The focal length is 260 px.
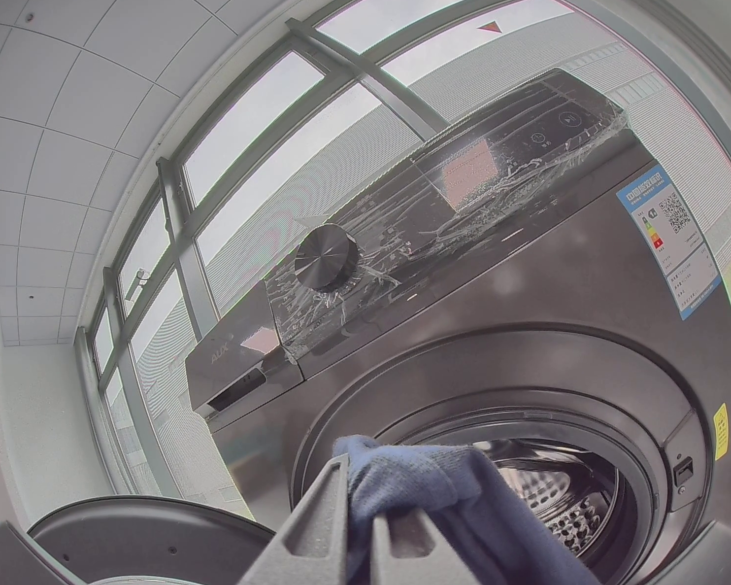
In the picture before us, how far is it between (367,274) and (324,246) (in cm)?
4.6

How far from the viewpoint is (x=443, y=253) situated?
18.5 centimetres

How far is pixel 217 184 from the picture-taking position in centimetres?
144.9

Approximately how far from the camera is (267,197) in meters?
1.328

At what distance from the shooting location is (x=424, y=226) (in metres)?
0.191

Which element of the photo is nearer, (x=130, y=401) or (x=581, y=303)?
(x=581, y=303)

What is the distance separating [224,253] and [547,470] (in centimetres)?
171.4

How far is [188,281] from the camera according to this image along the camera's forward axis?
1343 mm

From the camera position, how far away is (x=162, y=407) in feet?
5.305

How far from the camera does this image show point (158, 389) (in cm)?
164.8

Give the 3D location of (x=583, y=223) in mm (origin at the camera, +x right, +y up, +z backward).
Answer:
(157, 54, -151)

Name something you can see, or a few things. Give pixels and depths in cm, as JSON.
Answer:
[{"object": "blue cloth", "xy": [471, 508], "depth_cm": 5.3}]

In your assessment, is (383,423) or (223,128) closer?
(383,423)

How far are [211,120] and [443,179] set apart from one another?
2262mm

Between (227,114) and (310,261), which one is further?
(227,114)

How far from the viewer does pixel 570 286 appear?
15.4cm

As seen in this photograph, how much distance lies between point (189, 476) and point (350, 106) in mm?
2742

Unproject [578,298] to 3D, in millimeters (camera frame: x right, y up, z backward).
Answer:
(151, -1, -151)
